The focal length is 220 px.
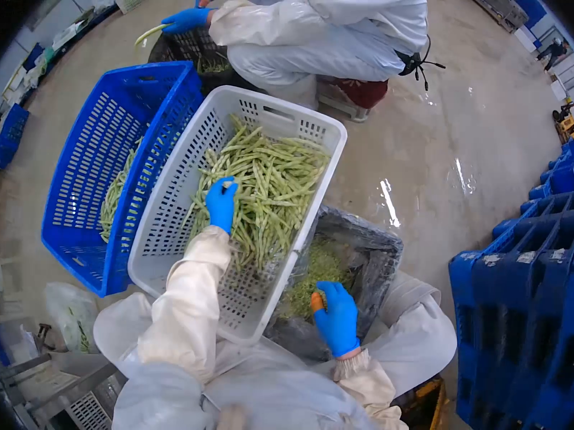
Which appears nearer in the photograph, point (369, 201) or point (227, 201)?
point (227, 201)

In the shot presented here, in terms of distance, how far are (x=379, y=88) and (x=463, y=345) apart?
1.068 metres

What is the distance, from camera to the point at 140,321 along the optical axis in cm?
34.6

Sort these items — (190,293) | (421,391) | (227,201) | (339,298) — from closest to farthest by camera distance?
1. (190,293)
2. (339,298)
3. (227,201)
4. (421,391)

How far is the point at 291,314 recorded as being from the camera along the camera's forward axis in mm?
672

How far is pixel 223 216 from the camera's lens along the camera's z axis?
447 millimetres

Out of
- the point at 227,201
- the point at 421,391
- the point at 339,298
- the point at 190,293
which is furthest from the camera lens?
the point at 421,391

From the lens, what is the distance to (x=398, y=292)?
48.5 centimetres

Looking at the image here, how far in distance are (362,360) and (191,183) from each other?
24.83 inches

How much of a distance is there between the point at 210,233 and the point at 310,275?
379 millimetres

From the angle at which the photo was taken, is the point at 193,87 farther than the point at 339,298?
Yes

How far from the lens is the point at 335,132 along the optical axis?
0.514m

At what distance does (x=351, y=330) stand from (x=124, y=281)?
0.537m

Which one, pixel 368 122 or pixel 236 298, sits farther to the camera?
pixel 368 122

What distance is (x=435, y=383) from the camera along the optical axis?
1.707 feet

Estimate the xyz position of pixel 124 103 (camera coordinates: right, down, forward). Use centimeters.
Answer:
(-70.1, -49.5, 66.8)

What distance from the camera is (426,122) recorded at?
2.506 ft

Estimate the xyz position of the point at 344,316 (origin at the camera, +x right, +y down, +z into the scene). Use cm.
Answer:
(10.1, 17.8, 34.8)

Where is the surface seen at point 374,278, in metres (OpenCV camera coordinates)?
(0.248, 0.176, 0.569)

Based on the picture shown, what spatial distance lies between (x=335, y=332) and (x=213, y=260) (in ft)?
0.848

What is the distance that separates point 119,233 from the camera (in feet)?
1.311

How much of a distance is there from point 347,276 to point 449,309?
19.57 inches

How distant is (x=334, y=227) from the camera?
2.070ft
